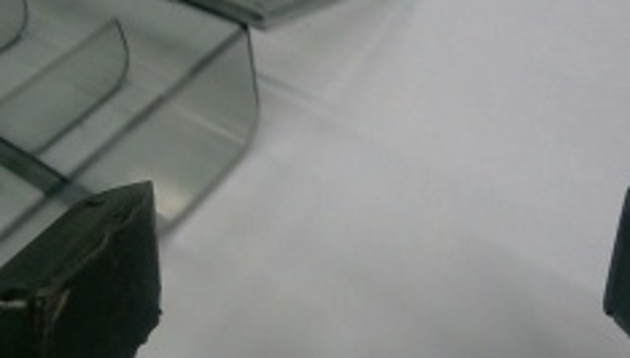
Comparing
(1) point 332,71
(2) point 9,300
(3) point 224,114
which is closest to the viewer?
(2) point 9,300

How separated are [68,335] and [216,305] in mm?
95

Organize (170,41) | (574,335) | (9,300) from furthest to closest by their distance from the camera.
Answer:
(170,41) > (574,335) > (9,300)

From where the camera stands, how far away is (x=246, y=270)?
16.7 cm

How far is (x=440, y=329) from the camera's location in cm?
15.3

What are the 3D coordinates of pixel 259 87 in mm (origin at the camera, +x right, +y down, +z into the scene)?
(-20, -34, 217)

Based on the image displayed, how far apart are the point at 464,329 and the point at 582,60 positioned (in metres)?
0.123

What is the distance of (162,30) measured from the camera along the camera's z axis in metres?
0.194

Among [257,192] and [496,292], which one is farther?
[257,192]

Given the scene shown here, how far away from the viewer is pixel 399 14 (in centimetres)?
24.3

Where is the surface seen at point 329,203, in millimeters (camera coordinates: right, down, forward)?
(5, 8, 181)

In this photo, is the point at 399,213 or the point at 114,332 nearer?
the point at 114,332

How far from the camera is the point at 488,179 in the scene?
184mm

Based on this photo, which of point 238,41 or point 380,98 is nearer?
point 238,41

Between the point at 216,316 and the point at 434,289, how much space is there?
6.0 cm

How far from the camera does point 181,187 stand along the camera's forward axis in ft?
0.572

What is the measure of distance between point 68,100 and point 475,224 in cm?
14.1

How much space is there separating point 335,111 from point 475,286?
0.263 ft

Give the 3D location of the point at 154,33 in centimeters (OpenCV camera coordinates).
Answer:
(-5.3, -4.9, 19.7)

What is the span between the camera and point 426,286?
0.161 meters

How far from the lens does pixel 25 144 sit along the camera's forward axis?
0.196 m

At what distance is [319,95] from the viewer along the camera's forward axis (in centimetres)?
21.3

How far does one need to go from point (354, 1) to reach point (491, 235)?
127mm
